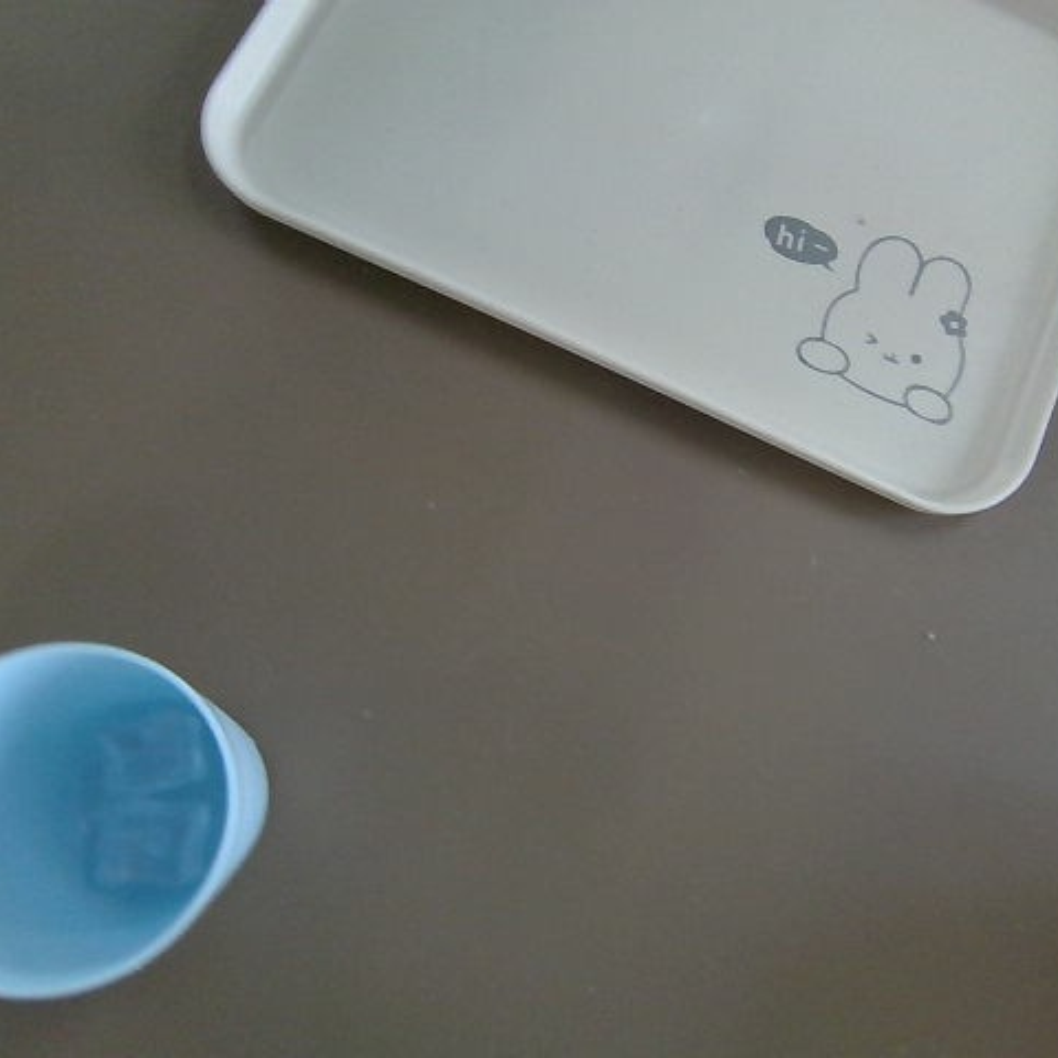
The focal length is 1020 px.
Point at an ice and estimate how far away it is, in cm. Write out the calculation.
Pixel: (150, 843)
Edge pixels: (93, 844), (208, 844)
Span in pixels = 208 - 93 = 115 px
Physical span ~ 3.1 cm
Distance = focal length * physical span / span in pixels = 1020 * 3.1 / 115 = 27.5 cm
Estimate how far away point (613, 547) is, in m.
0.337
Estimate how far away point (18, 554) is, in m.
0.312
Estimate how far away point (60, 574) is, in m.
0.312
